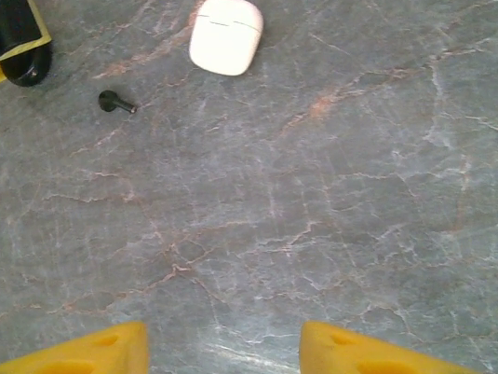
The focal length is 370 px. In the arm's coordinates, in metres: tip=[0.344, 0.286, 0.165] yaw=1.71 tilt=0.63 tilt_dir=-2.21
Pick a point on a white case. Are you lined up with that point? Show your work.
White case: pixel (226, 34)
Spot straight below the gripper: (332, 253)
Error right in the image ≈ -0.060 m
Error up in the image ≈ 0.135 m
Image right, in the arm's axes = (cos(yaw), sin(yaw)) = (cos(1.71), sin(1.71)) = (-0.139, 0.990)
Image up, in the arm's axes = (-sin(yaw), cos(yaw)) = (-0.990, -0.139)
Move = error right × image right + error up × image up = -0.060 × (-0.139, 0.990) + 0.135 × (-0.990, -0.139) = (-0.125, -0.078) m
Target = tip + move = (0.344, 0.286) + (-0.125, -0.078) = (0.219, 0.208) m
Distance to move = √((-0.125)² + (-0.078)²) = 0.147 m
Lined up (within 0.02 m)? 0.147 ≥ 0.02, so no
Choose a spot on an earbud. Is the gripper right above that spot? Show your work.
Earbud: pixel (114, 102)
Spot straight below the gripper: (332, 253)
Error right in the image ≈ -0.162 m
Error up in the image ≈ 0.106 m
Image right, in the arm's axes = (cos(yaw), sin(yaw)) = (cos(1.71), sin(1.71)) = (-0.139, 0.990)
Image up, in the arm's axes = (-sin(yaw), cos(yaw)) = (-0.990, -0.139)
Move = error right × image right + error up × image up = -0.162 × (-0.139, 0.990) + 0.106 × (-0.990, -0.139) = (-0.082, -0.175) m
Target = tip + move = (0.344, 0.286) + (-0.082, -0.175) = (0.262, 0.111) m
Distance to move = √((-0.082)² + (-0.175)²) = 0.193 m
Lined up (within 0.02 m)? 0.193 ≥ 0.02, so no
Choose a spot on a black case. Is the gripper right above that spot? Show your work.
Black case: pixel (28, 66)
Spot straight below the gripper: (332, 253)
Error right in the image ≈ -0.247 m
Error up in the image ≈ 0.144 m
Image right, in the arm's axes = (cos(yaw), sin(yaw)) = (cos(1.71), sin(1.71)) = (-0.139, 0.990)
Image up, in the arm's axes = (-sin(yaw), cos(yaw)) = (-0.990, -0.139)
Move = error right × image right + error up × image up = -0.247 × (-0.139, 0.990) + 0.144 × (-0.990, -0.139) = (-0.108, -0.265) m
Target = tip + move = (0.344, 0.286) + (-0.108, -0.265) = (0.236, 0.021) m
Distance to move = √((-0.108)² + (-0.265)²) = 0.286 m
Lined up (within 0.02 m)? 0.286 ≥ 0.02, so no
